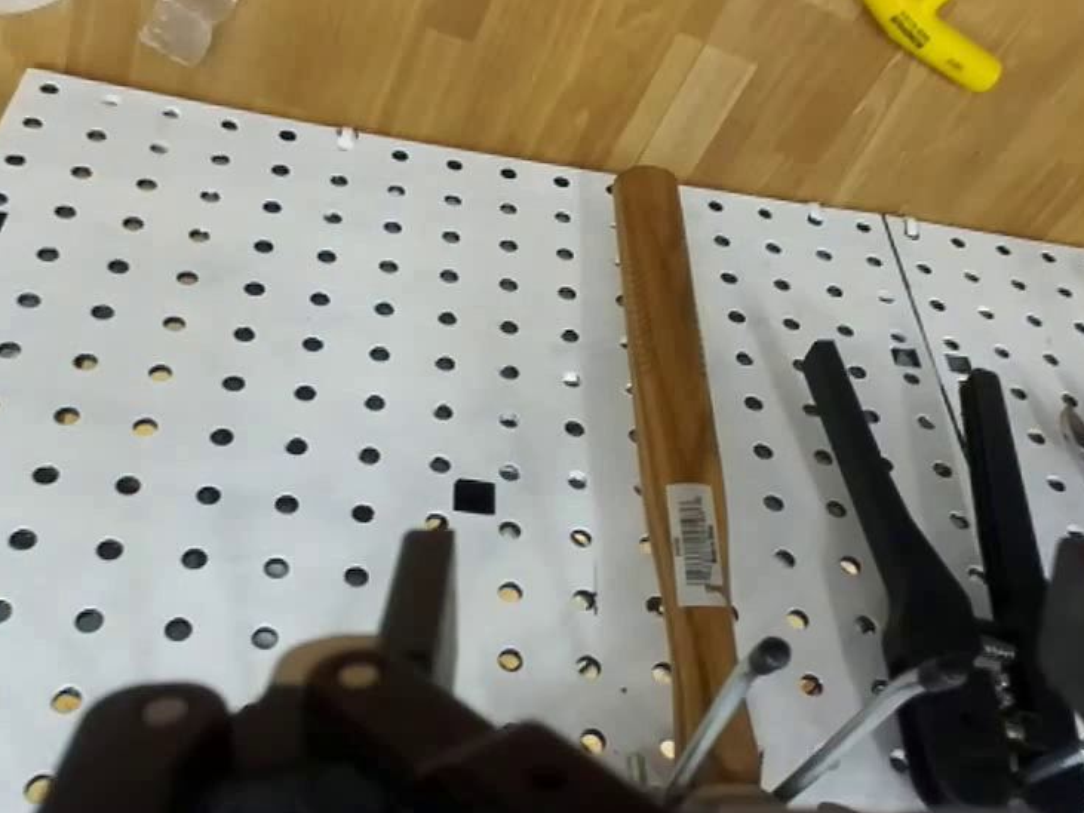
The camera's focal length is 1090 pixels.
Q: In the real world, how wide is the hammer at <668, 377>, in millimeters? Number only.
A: 27
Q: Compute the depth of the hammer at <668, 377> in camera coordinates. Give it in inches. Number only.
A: 15.5
